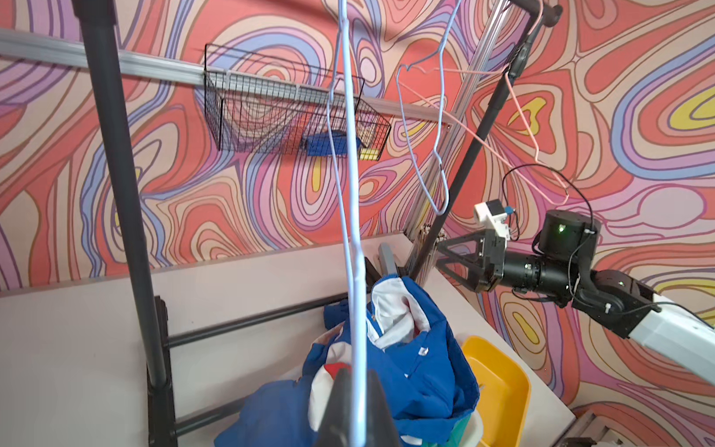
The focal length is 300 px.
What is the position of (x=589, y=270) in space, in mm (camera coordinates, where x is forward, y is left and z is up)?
(440, -338, -64)

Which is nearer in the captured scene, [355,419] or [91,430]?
[355,419]

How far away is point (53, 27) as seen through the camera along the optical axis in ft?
1.458

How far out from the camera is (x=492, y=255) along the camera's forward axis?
0.467 m

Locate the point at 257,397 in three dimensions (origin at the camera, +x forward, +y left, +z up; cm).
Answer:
(43.9, 14.8, -24.0)

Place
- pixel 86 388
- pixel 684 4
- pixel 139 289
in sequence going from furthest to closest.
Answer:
1. pixel 684 4
2. pixel 86 388
3. pixel 139 289

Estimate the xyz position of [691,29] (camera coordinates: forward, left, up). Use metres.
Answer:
(0.571, -0.636, 0.347)

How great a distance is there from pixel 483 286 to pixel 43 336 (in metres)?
0.801

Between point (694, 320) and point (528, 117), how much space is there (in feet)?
1.926

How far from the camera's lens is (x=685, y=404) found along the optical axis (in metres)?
0.630

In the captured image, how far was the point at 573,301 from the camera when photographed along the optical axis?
45.0 centimetres

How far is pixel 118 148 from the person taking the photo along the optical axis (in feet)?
0.914

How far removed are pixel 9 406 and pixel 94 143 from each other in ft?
1.383

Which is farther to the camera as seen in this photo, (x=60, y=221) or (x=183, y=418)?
(x=60, y=221)

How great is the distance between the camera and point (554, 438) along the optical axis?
68.4 cm

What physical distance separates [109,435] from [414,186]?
3.301 feet

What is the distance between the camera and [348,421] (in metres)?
0.071

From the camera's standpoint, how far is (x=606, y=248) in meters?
0.711

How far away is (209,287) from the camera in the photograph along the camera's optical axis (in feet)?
2.398

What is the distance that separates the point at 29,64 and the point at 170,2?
9.26 inches

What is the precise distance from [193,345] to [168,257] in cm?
25.5

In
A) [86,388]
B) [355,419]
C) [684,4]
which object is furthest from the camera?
[684,4]

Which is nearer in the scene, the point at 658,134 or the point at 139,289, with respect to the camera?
the point at 139,289
